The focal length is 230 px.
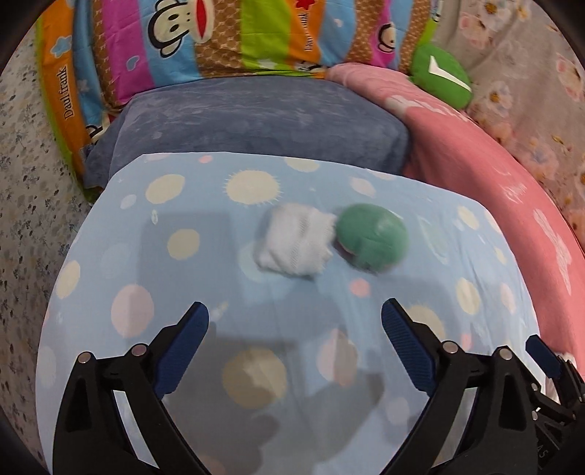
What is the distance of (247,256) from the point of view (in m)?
0.194

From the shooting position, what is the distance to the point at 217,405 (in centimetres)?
11.7

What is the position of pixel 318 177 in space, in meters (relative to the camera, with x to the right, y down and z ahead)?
(0.032, -0.074, 0.273)

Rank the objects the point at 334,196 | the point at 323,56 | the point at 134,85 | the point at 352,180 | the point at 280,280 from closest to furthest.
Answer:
the point at 280,280, the point at 334,196, the point at 352,180, the point at 134,85, the point at 323,56

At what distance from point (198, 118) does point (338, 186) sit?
0.894ft

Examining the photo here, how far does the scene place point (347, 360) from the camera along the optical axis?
14.8 centimetres

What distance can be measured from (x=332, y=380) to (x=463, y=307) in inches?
6.56

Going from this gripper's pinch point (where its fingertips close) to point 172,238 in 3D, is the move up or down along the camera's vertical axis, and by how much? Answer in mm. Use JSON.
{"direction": "up", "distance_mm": 33}

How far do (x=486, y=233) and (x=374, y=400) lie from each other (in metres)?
0.328

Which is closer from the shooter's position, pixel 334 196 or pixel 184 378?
pixel 184 378

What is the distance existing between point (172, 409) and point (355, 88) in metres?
0.853

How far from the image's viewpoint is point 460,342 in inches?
6.29

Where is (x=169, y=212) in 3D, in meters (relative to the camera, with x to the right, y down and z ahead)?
(-0.131, -0.027, 0.213)

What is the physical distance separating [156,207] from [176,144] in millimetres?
145

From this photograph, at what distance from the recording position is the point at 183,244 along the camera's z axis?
19.2 centimetres

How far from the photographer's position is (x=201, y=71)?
0.491 meters

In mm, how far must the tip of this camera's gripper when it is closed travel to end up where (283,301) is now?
46

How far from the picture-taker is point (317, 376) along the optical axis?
13.9cm

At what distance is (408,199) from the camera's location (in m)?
0.275

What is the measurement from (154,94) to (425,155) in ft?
2.431

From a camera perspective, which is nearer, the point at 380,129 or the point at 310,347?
the point at 310,347

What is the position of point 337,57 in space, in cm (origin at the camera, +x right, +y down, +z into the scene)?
(16.3, -66.6, 62.6)

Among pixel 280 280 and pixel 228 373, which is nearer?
pixel 228 373

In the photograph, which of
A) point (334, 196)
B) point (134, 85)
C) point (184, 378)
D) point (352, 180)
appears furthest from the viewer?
point (134, 85)

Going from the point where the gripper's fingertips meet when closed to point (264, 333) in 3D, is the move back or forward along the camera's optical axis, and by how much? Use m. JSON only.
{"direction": "forward", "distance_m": 0.025}

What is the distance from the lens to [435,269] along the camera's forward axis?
0.210m

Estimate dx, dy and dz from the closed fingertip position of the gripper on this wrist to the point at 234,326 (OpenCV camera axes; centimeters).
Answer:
(-4.4, 3.2, 2.5)
